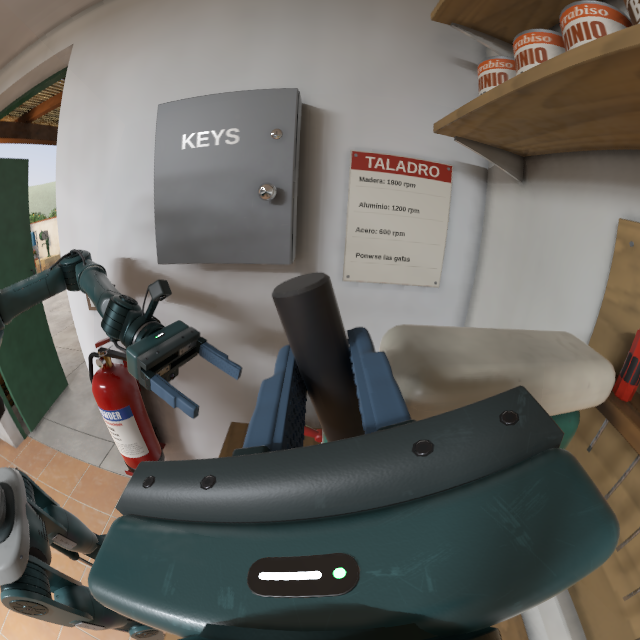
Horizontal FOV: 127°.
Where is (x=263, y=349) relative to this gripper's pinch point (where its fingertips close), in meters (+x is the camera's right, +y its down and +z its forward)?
(-0.150, 0.059, 0.584)

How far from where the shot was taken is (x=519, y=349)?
0.194m

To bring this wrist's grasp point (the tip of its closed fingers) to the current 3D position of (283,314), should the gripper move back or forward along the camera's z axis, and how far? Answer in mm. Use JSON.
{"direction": "back", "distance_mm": 35}

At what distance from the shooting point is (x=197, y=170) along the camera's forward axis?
1.571 ft

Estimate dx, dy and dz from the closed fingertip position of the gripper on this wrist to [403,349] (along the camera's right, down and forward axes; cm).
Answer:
(5.6, 0.4, 4.7)

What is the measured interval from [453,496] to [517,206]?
621 mm

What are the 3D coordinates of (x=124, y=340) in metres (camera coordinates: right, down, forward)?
(-0.290, 0.030, 0.359)

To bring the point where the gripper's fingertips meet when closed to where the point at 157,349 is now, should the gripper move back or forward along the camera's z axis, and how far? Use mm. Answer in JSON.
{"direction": "forward", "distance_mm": 193}

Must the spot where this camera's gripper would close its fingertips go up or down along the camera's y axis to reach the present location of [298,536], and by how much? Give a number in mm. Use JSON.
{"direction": "down", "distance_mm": 21}

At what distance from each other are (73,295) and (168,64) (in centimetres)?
72.4

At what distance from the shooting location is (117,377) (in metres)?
0.643

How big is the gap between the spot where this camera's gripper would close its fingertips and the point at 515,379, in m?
0.133

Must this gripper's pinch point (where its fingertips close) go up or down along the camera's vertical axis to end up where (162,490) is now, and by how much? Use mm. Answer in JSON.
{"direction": "down", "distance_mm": 27}

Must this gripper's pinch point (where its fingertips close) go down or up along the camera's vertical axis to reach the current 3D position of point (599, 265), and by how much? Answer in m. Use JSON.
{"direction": "up", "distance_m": 0.095}

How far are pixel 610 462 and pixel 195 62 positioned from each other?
106.9 cm

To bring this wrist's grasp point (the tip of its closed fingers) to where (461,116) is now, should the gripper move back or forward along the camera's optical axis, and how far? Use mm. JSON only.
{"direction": "forward", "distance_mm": 156}

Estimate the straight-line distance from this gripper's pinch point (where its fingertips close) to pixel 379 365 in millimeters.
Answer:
48

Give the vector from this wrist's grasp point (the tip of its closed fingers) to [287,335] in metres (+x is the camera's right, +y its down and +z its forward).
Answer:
(-0.017, -0.010, -0.028)

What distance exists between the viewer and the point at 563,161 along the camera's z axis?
30.5 centimetres

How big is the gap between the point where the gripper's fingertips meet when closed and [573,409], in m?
0.224
